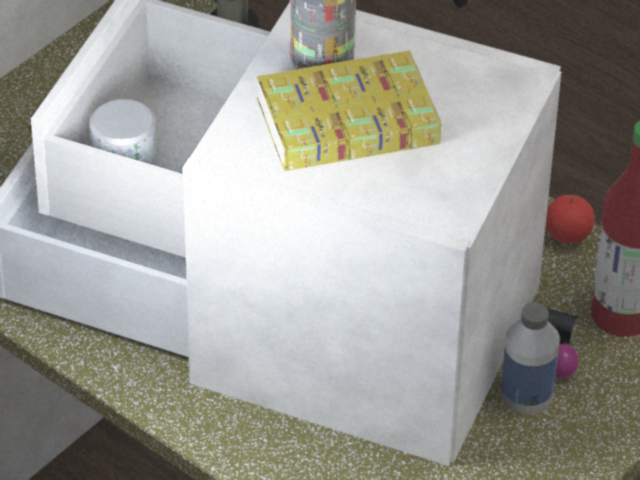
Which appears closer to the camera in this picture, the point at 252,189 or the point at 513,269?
the point at 252,189

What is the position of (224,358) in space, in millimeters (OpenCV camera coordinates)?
(-108, 135, 3107)

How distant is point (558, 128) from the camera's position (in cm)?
463.2

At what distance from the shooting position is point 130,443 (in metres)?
4.13

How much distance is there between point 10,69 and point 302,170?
74.0cm

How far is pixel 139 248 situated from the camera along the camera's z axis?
3.29 meters

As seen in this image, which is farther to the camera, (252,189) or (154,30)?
(154,30)

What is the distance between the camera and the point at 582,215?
3.29m

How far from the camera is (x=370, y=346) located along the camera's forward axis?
299.4 cm

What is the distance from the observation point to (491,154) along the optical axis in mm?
2936

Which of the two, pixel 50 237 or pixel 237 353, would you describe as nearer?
pixel 237 353

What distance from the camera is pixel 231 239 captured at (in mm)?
2963

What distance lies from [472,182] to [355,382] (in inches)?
11.33

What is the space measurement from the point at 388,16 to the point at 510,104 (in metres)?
1.85

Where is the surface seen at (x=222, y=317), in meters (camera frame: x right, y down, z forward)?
(-0.109, 0.087, 3.059)

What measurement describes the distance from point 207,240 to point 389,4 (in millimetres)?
1933

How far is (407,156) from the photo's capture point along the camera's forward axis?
2932 millimetres
